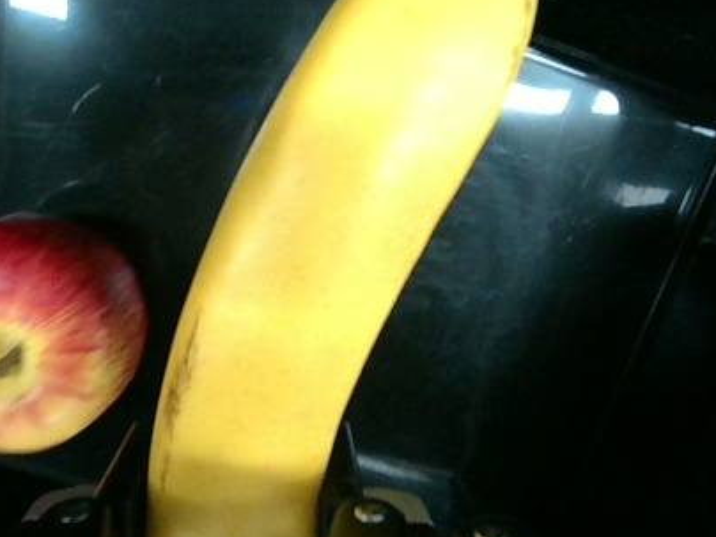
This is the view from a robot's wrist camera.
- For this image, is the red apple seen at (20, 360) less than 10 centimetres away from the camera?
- no
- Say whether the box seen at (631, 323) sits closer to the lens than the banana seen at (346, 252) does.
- no
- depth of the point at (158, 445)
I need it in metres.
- The camera is 0.119 metres from the point at (158, 445).
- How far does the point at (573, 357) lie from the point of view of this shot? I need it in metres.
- The point at (573, 357) sits about 0.284 metres away.
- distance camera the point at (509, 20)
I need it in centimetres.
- I'd say 10.6 centimetres.
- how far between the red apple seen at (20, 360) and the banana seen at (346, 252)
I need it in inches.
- The distance is about 4.8 inches.
